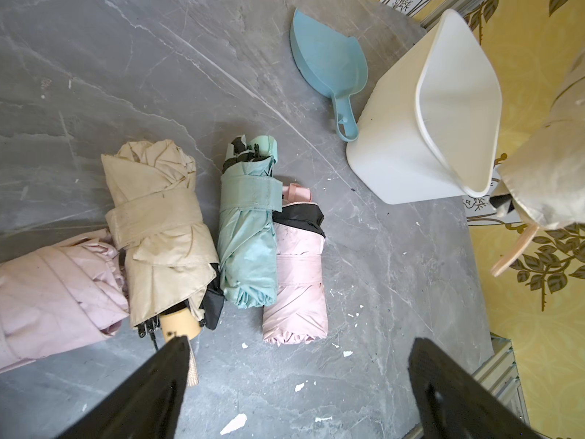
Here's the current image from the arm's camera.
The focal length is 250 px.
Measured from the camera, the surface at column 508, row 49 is 50 centimeters away.
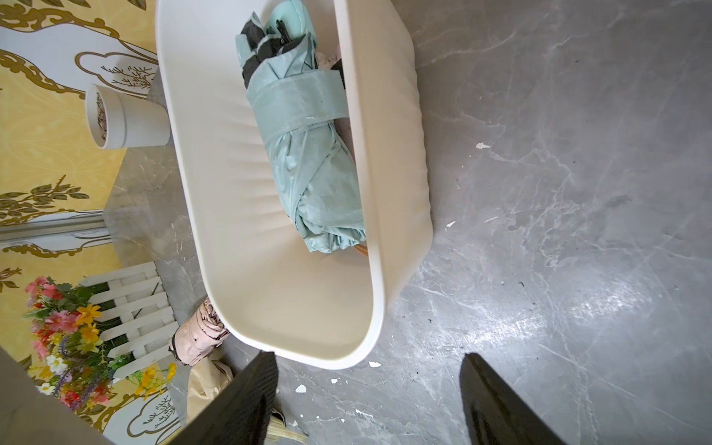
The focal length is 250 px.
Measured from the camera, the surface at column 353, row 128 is 11 centimeters away.
